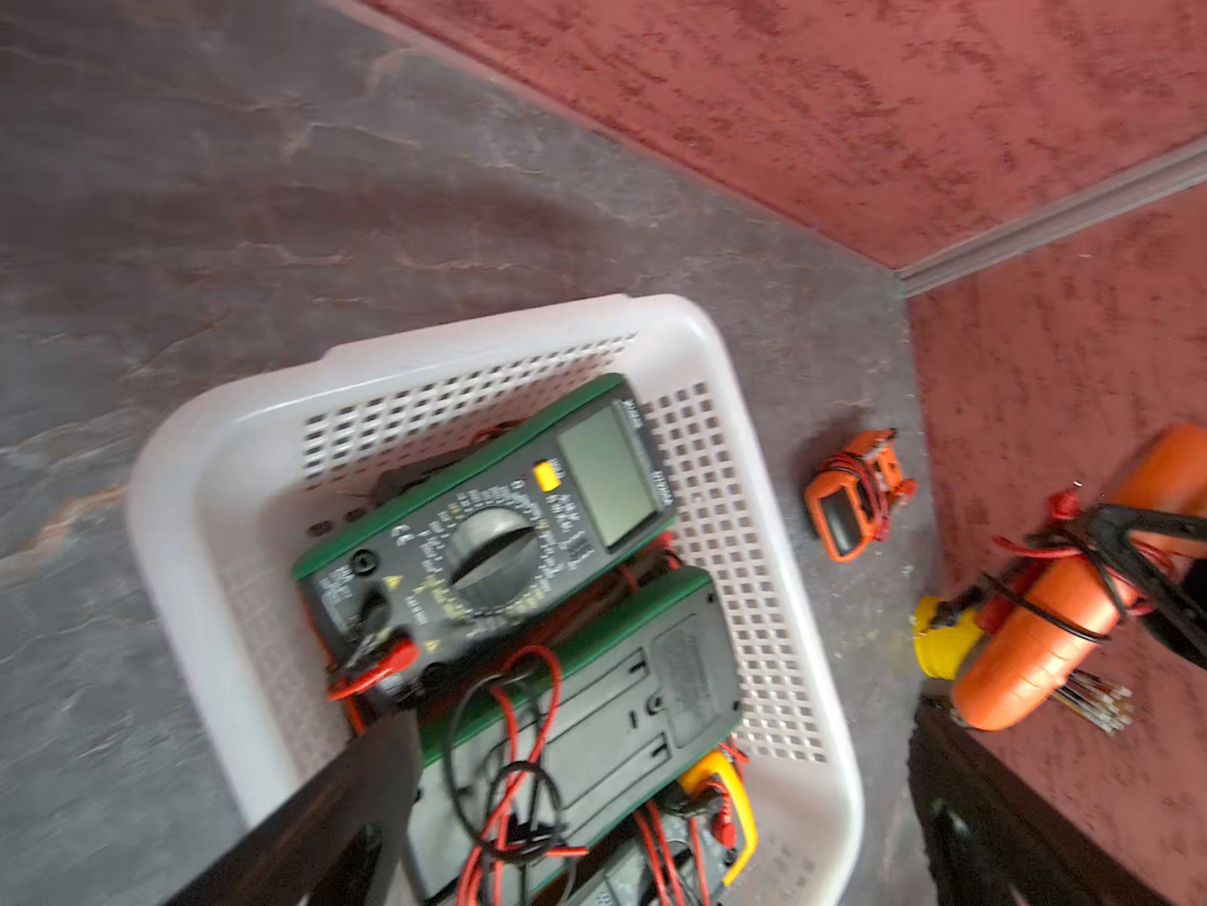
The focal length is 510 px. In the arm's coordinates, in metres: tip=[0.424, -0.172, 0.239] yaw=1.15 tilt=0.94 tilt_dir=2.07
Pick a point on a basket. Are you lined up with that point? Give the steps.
Basket: at (200, 448)
Where the gripper would land if lowered straight down: (424, 649)
Error right in the image ≈ -0.078 m
Error up in the image ≈ 0.062 m
Image right, in the arm's axes = (cos(yaw), sin(yaw)) = (cos(1.15), sin(1.15)) = (0.408, 0.913)
Image up, in the arm's axes = (-sin(yaw), cos(yaw)) = (-0.913, 0.408)
Move = error right × image right + error up × image up = -0.078 × (0.408, 0.913) + 0.062 × (-0.913, 0.408) = (-0.088, -0.046) m
Goal = tip + move = (0.424, -0.172) + (-0.088, -0.046) = (0.336, -0.218) m
Length of the move = √((-0.088)² + (-0.046)²) = 0.099 m
Lined up (within 0.02 m)? 0.099 ≥ 0.02, so no
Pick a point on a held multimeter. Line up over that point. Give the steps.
Held multimeter: at (1054, 635)
Where the gripper would land if lowered straight down: (424, 649)
Error right in the image ≈ 0.260 m
Error up in the image ≈ -0.001 m
Image right, in the arm's axes = (cos(yaw), sin(yaw)) = (cos(1.15), sin(1.15)) = (0.408, 0.913)
Image up, in the arm's axes = (-sin(yaw), cos(yaw)) = (-0.913, 0.408)
Move = error right × image right + error up × image up = 0.260 × (0.408, 0.913) + (-0.001) × (-0.913, 0.408) = (0.107, 0.237) m
Goal = tip + move = (0.424, -0.172) + (0.107, 0.237) = (0.531, 0.065) m
Length of the move = √(0.107² + 0.237²) = 0.260 m
Lined up before the move (within 0.02 m)? 0.260 ≥ 0.02, so no
